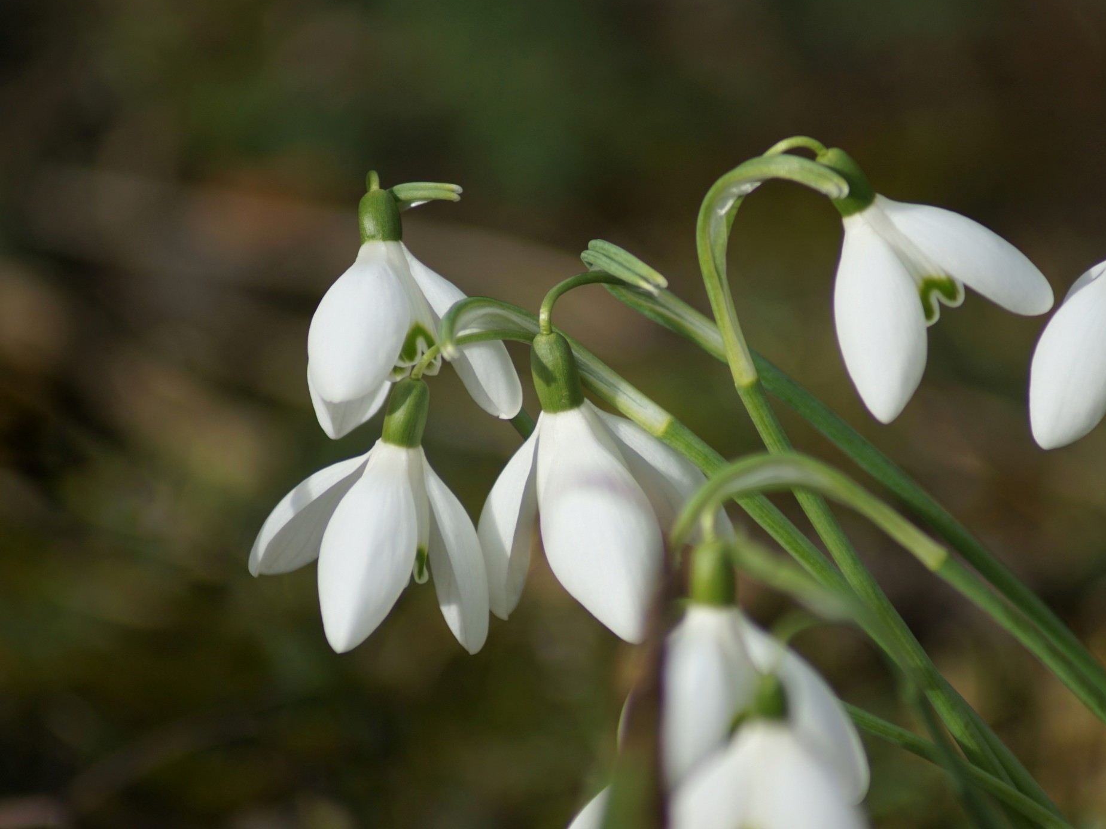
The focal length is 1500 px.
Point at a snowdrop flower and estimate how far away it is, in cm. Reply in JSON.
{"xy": [584, 502], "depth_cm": 13.5}
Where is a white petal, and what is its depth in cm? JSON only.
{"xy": [597, 523], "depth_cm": 13.4}
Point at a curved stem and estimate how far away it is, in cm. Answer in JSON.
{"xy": [567, 288], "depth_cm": 14.2}
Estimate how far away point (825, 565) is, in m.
0.145
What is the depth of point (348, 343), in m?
0.144
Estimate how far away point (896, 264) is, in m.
0.142
